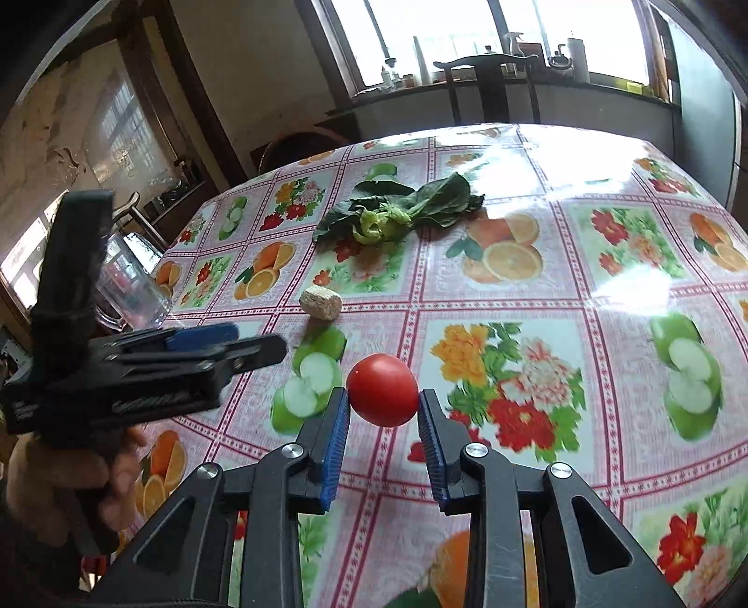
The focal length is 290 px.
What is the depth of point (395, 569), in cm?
9.8
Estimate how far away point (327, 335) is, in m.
0.21
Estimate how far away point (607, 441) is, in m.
0.10
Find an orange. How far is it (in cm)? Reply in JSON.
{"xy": [510, 260], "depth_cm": 20.2}
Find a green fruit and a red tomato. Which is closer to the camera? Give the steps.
Green fruit: pixel (284, 421), depth ≈ 17.2 cm
Red tomato: pixel (383, 387), depth ≈ 11.4 cm
Comparison: 11.4 < 17.2
Closer to the camera: red tomato
